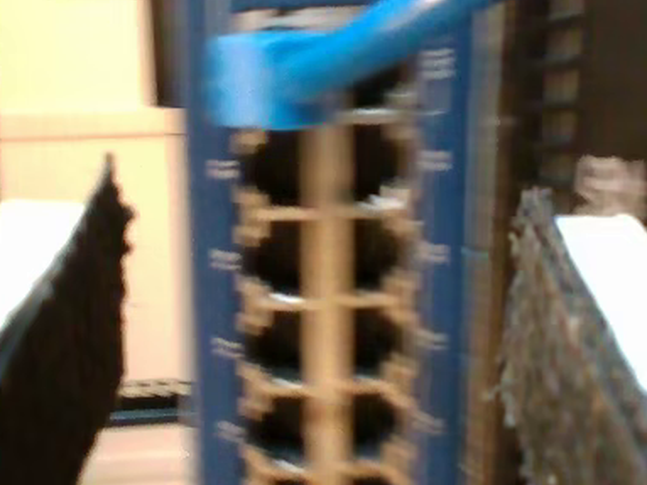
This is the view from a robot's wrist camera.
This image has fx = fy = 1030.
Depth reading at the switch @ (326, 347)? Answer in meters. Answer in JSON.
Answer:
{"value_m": 0.158}
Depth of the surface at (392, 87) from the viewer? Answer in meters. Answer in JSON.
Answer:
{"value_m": 0.148}
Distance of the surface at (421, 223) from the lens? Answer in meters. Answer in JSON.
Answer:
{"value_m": 0.153}
